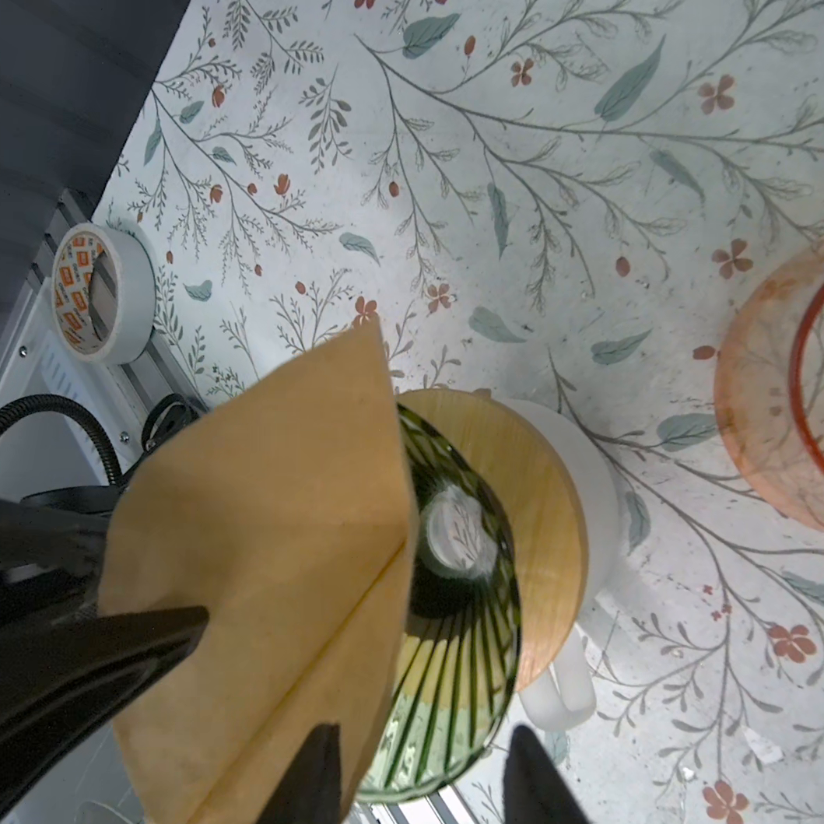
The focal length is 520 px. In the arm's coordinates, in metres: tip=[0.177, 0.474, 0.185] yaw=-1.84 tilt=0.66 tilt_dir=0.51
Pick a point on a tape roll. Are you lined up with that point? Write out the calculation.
Tape roll: at (114, 335)
Where the gripper would land if lowered vertically: (535, 627)
Offset right in the picture ≈ -0.318 m
Offset up in the picture ≈ 0.124 m
Picture right, in the arm's axes = (cos(yaw), sin(yaw)) = (cos(-1.84), sin(-1.84)) = (-0.266, -0.964)
Picture up, in the arm's axes = (-sin(yaw), cos(yaw)) = (0.964, -0.266)
Move = offset right · picture right + offset up · picture up = -0.318 · (-0.266, -0.964) + 0.124 · (0.964, -0.266) = (0.204, 0.274) m
New position = tip + move = (0.177, 0.474) + (0.204, 0.274) = (0.381, 0.748) m
Length of the move = √(0.204² + 0.274²) = 0.342 m
Lined up (within 0.02 m)? 0.342 ≥ 0.02, so no
